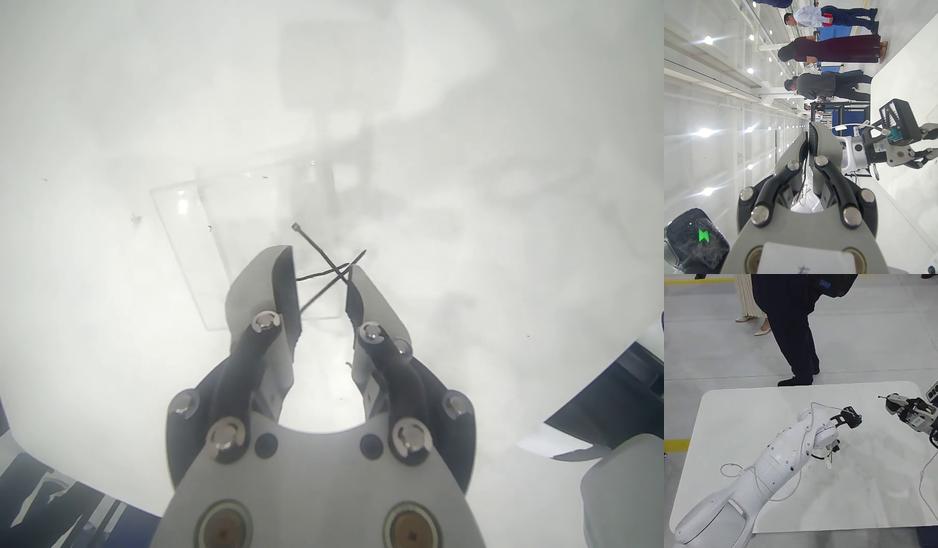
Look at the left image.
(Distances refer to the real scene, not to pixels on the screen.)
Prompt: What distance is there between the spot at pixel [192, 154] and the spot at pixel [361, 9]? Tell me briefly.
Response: I get 5.1 inches.

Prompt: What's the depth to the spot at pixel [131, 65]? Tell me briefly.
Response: Estimated at 5.6 inches.

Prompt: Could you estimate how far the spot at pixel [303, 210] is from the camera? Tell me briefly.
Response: 6.7 inches or so.

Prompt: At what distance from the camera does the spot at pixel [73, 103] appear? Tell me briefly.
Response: I'd estimate 5.9 inches.

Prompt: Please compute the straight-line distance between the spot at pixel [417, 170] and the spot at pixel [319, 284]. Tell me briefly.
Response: Around 4.1 inches.

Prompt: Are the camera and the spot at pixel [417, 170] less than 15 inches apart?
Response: Yes

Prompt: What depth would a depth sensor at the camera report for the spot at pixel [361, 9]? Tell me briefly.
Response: The camera is 4.9 inches from the spot at pixel [361, 9].

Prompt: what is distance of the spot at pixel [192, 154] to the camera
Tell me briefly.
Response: I'd say 6.3 inches.

